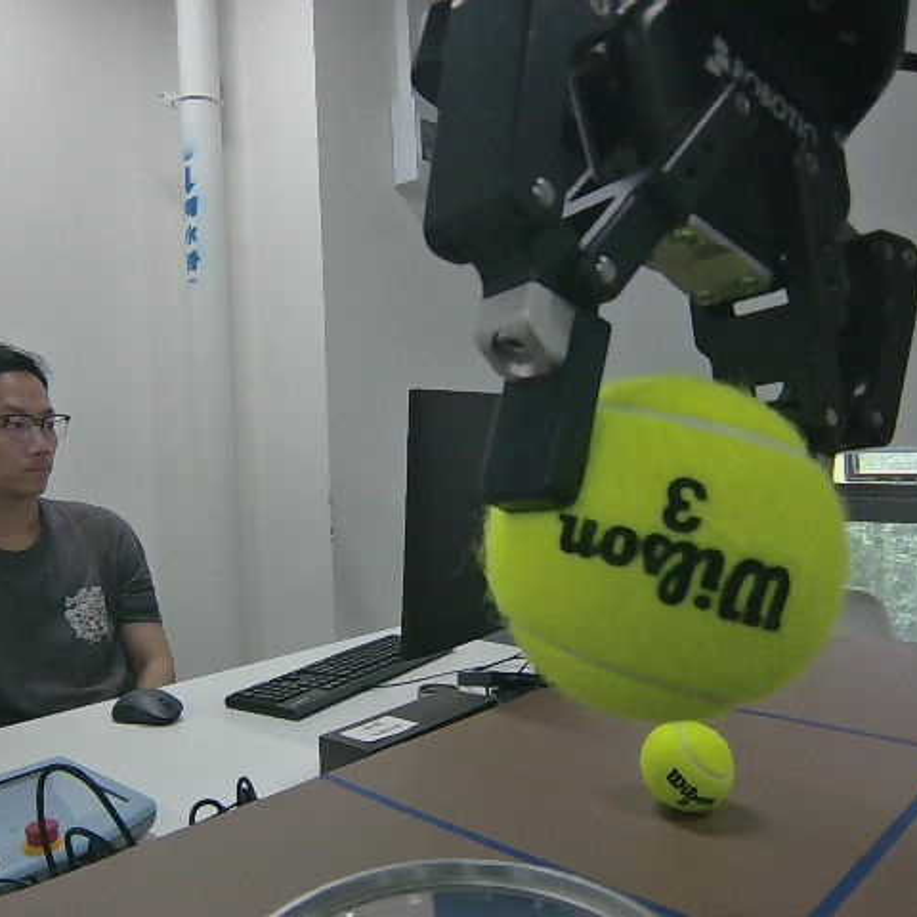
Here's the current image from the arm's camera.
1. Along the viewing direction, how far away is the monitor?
1092 mm.
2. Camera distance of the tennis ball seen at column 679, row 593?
172 mm.
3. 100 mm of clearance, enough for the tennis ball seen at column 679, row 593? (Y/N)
Y.
